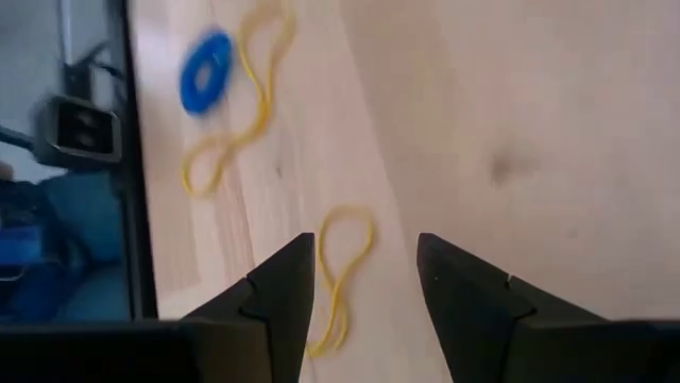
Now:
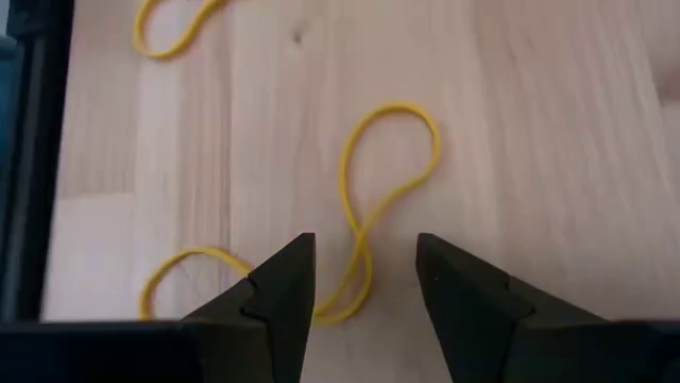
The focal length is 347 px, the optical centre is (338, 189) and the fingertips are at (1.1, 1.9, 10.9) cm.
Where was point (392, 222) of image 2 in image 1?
[353, 281]
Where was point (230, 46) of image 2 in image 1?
[240, 182]
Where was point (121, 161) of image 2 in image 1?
[190, 267]
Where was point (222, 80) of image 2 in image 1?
[239, 206]
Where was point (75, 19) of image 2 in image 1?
[146, 178]
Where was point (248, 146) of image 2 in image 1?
[262, 247]
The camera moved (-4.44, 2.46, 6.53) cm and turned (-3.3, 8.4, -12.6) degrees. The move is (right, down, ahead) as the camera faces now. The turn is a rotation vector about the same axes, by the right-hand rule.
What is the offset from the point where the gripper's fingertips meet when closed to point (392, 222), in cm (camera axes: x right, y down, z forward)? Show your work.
Match in image 1: (353, 281)
Lens distortion: small
Corrected for the turn = (353, 281) rotated by (3.3, -8.4, 12.6) degrees = (284, 256)
Shift in x = 284 - 392 = -108 px
Pixels from centre = 284 - 338 = -54 px
Depth = (focal length * move right - pixels from centre * move ahead) / shift = (347 * (-4.44) - (-54) * 6.53) / (-108) = (-1540.68 - (-352.62)) / (-108) = -1188.06 / (-108) = 11.0 cm
Right of the camera = (x - centre x) * depth / focal length = (392 - 338) * 11.0 / 347 = 1.7 cm
Down from the camera = (y - centre y) * depth / focal length = (222 - 189) * 11.0 / 347 = 1.0 cm
Offset = (right, down, depth) - fingertips = (1.7, 1.0, 11.0) - (1.1, 1.9, 10.9) = (0.6, -0.9, 0.1) cm
Would the fingertips close on that exact spot? yes
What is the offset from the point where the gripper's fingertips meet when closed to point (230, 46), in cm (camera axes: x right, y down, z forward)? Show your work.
Match in image 1: (240, 182)
Lens distortion: small
Corrected for the turn = (240, 182) rotated by (3.3, -8.4, 12.6) degrees = (189, 133)
Shift in y = 133 - 46 = 87 px
Pixels from centre = 133 - 189 = -56 px
Depth = (focal length * move down - pixels from centre * move ahead) / shift = (347 * 2.46 - (-56) * 6.53) / 87 = (853.62 - (-365.68)) / 87 = 1219.3 / 87 = 14.0 cm
Right of the camera = (x - centre x) * depth / focal length = (230 - 338) * 14.0 / 347 = -4.4 cm
Down from the camera = (y - centre y) * depth / focal length = (46 - 189) * 14.0 / 347 = -5.8 cm
Offset = (right, down, depth) - fingertips = (-4.4, -5.8, 14.0) - (1.1, 1.9, 10.9) = (-5.5, -7.7, 3.1) cm
Would the fingertips close on that exact spot? no
